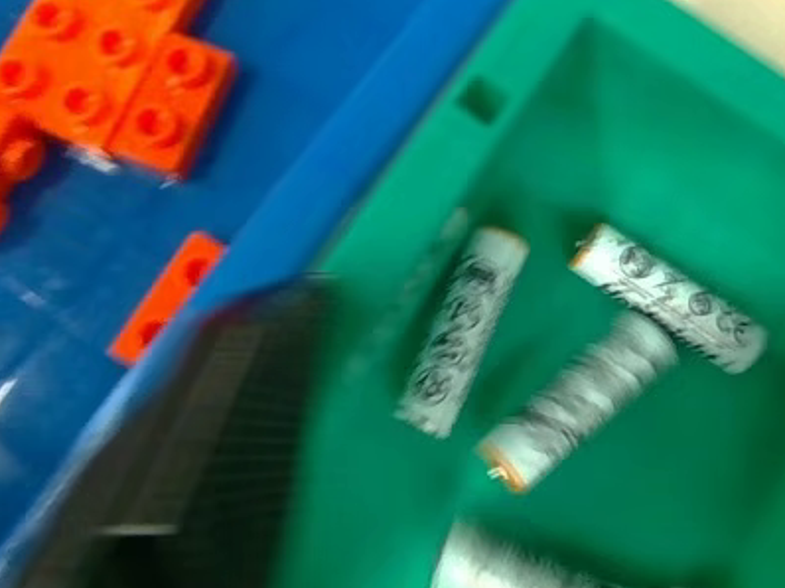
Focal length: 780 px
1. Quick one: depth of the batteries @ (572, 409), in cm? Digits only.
17.5
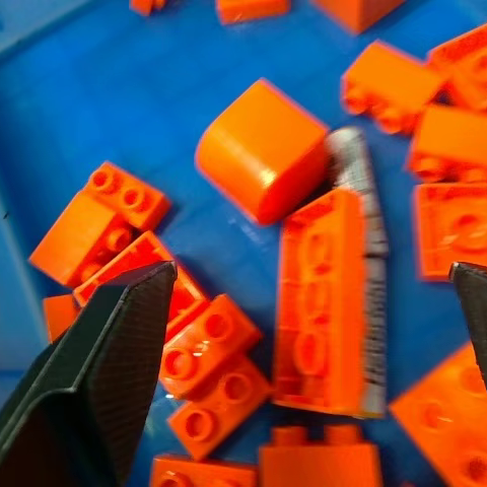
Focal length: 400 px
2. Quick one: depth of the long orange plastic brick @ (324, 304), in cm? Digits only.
11.9
